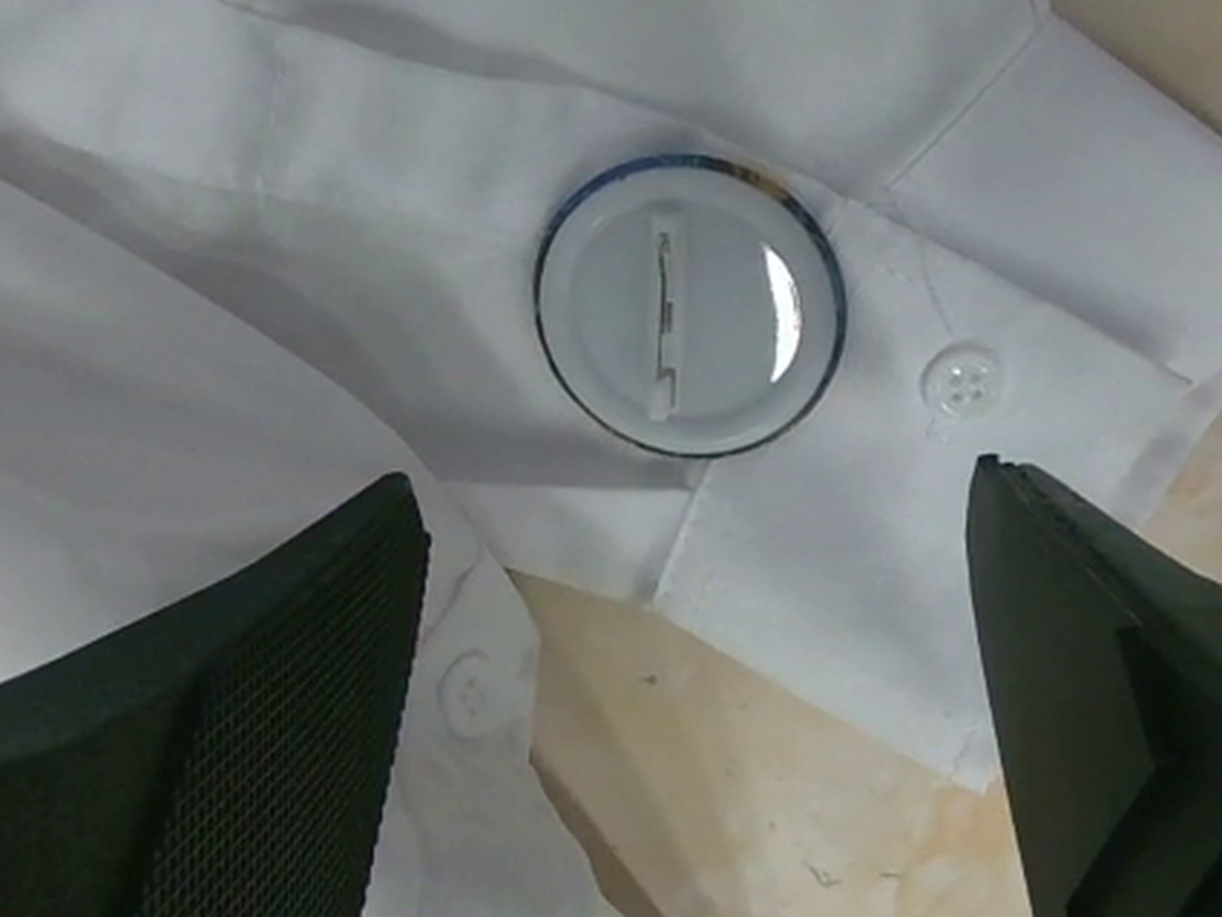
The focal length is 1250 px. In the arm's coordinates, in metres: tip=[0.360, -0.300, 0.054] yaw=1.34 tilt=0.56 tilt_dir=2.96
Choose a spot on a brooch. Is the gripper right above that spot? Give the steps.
Brooch: at (691, 300)
Going straight down, the gripper lands at: (717, 414)
Gap right in the picture ≈ -0.003 m
Gap up in the picture ≈ 0.017 m
Picture right, in the arm's axes = (cos(yaw), sin(yaw)) = (cos(1.34), sin(1.34)) = (0.229, 0.973)
Picture up, in the arm's axes = (-sin(yaw), cos(yaw)) = (-0.973, 0.229)
Move = gap right * picture right + gap up * picture up = -0.003 * (0.229, 0.973) + 0.017 * (-0.973, 0.229) = (-0.017, 0.001) m
Target = tip + move = (0.360, -0.300) + (-0.017, 0.001) = (0.343, -0.299) m
Distance to move = sqrt((-0.017)^2 + 0.001^2) = 0.017 m
Lined up (within 0.02 m)? 0.017 < 0.02, so yes
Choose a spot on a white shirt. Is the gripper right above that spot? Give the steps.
White shirt: at (50, 76)
Going straight down, the gripper lands at: (717, 414)
Gap right in the picture ≈ -0.083 m
Gap up in the picture ≈ 0.048 m
Picture right, in the arm's axes = (cos(yaw), sin(yaw)) = (cos(1.34), sin(1.34)) = (0.229, 0.973)
Picture up, in the arm's axes = (-sin(yaw), cos(yaw)) = (-0.973, 0.229)
Move = gap right * picture right + gap up * picture up = -0.083 * (0.229, 0.973) + 0.048 * (-0.973, 0.229) = (-0.066, -0.070) m
Target = tip + move = (0.360, -0.300) + (-0.066, -0.070) = (0.294, -0.370) m
Distance to move = sqrt((-0.066)^2 + (-0.070)^2) = 0.096 m
Lined up (within 0.02 m)? 0.096 >= 0.02, so no
